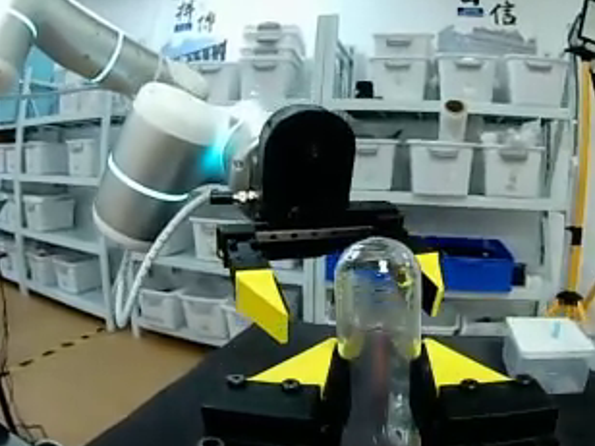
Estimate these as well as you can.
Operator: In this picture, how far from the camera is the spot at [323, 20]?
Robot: about 179 cm
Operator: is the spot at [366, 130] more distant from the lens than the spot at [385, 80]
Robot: yes
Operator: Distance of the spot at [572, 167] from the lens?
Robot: about 143 cm
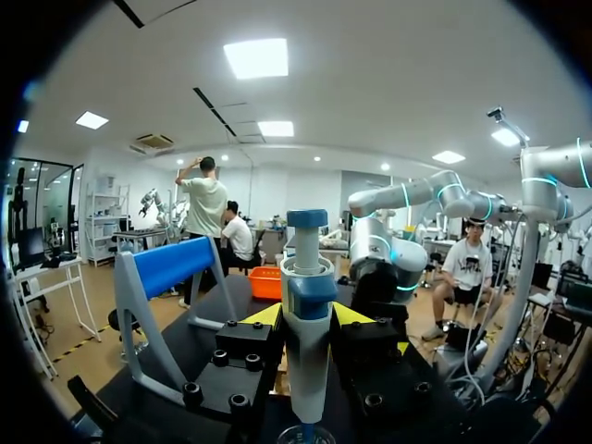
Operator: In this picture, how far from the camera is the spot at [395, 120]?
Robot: about 248 cm
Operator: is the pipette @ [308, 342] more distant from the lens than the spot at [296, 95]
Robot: no
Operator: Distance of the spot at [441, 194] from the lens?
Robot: about 62 cm
